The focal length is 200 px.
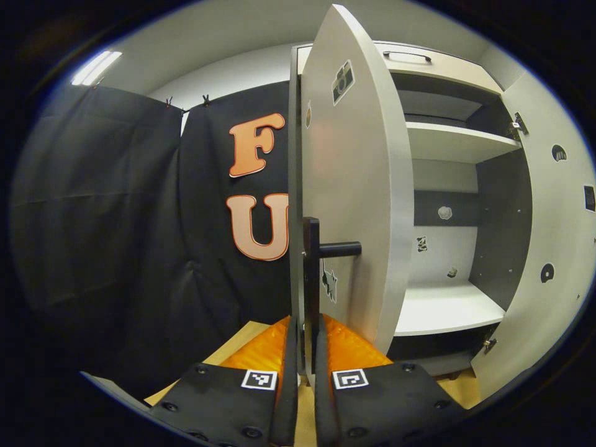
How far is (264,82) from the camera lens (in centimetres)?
67.1

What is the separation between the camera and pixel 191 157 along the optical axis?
0.769 m

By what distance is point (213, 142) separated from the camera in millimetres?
731

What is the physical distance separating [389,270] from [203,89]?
1.255 meters

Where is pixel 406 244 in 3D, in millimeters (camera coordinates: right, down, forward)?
(54, 12, 87)

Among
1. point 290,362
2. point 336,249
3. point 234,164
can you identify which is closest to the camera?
point 290,362

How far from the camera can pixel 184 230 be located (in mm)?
820

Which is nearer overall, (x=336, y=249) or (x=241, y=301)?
(x=336, y=249)

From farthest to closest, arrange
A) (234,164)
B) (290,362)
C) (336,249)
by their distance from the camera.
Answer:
(234,164) > (336,249) > (290,362)

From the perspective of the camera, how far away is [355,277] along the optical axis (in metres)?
0.124

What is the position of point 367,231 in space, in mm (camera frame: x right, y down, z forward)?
(40, 5, 109)

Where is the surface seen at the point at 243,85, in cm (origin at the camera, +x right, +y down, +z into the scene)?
(-26.8, -74.4, 70.1)

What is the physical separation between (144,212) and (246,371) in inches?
36.95

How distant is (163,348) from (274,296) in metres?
0.741

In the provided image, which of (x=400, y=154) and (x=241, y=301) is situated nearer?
(x=400, y=154)

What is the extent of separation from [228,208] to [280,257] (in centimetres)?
29.9

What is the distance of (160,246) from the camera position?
759mm

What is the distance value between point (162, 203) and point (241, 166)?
0.448 m

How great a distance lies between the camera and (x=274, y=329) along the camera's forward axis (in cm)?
10.9

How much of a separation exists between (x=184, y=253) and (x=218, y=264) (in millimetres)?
216

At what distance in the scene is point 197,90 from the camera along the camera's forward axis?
78.1 cm

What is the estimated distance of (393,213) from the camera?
3.42 inches

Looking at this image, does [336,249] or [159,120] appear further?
[159,120]
